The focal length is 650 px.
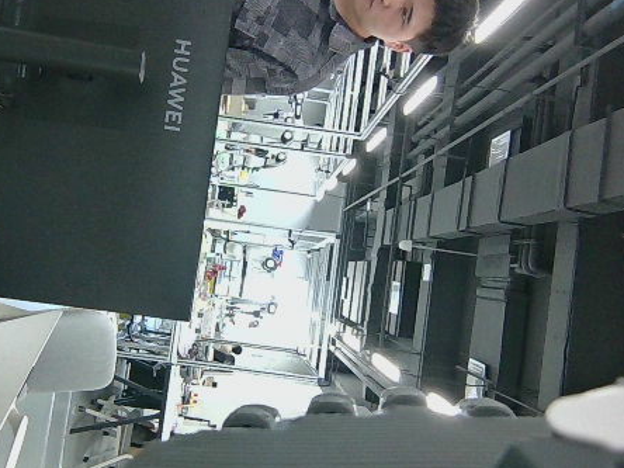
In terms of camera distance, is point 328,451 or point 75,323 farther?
point 75,323

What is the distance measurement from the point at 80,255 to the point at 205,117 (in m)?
0.209

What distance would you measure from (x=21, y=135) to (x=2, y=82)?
0.061 m

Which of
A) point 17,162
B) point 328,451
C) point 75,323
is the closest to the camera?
point 328,451

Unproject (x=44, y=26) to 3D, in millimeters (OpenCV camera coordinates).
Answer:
(-302, -235, 723)

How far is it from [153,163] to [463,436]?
25.97 inches

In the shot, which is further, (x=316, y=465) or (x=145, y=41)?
(x=145, y=41)

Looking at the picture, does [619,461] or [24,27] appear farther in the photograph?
[24,27]

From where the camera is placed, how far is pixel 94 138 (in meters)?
0.719

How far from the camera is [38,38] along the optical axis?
25.90 inches

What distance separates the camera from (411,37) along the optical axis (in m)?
1.386

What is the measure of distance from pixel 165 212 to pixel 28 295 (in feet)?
0.606

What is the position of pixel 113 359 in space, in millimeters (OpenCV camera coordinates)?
(-440, 277, 1419)

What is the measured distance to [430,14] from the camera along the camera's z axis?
134.5 centimetres

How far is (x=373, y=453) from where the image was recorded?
9.9 cm

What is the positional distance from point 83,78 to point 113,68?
0.194ft

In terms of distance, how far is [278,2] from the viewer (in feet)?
4.531

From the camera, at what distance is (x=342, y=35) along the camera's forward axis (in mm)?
1427

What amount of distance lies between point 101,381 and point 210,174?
872mm

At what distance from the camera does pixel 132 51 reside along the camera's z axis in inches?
26.78

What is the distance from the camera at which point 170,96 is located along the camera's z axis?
2.376 ft

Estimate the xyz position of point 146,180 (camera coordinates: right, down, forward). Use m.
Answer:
(-0.185, -0.060, 0.723)

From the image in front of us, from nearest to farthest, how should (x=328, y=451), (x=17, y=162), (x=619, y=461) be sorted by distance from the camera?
1. (x=619, y=461)
2. (x=328, y=451)
3. (x=17, y=162)
